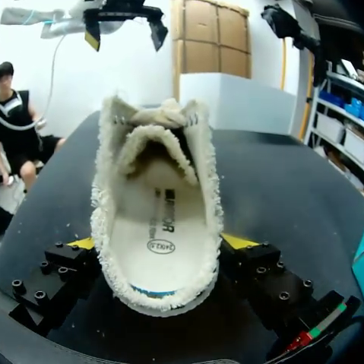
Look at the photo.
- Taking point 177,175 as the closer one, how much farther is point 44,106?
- 87.5 centimeters
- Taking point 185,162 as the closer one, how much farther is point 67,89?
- 90.6 centimeters
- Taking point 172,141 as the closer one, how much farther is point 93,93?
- 103.9 centimeters
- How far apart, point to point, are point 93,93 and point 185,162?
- 152.2 centimeters
